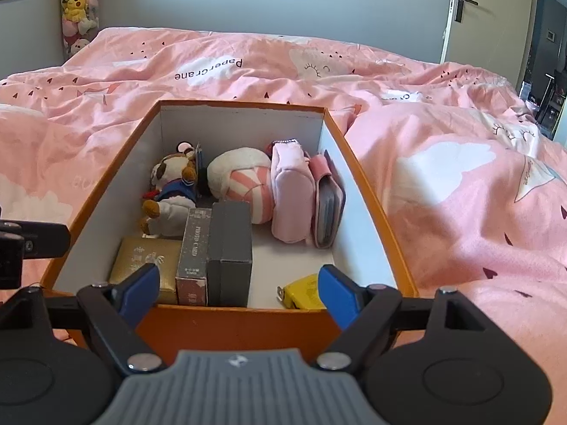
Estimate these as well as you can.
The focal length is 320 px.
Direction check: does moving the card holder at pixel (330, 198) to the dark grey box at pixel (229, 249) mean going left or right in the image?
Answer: Left.
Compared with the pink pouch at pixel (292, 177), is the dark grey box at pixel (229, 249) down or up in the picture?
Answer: Down.
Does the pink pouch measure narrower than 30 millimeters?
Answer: No.
